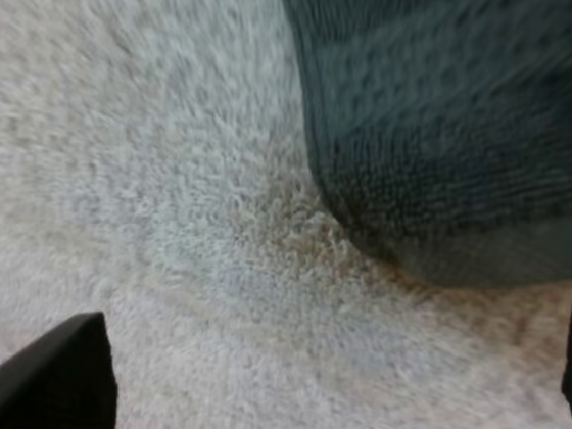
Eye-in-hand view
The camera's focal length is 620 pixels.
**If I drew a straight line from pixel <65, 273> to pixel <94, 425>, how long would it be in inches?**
5.1

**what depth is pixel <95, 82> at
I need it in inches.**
8.0

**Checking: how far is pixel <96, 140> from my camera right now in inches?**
8.1

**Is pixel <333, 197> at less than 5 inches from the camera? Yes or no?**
No.

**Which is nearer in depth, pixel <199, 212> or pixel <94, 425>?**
pixel <94, 425>

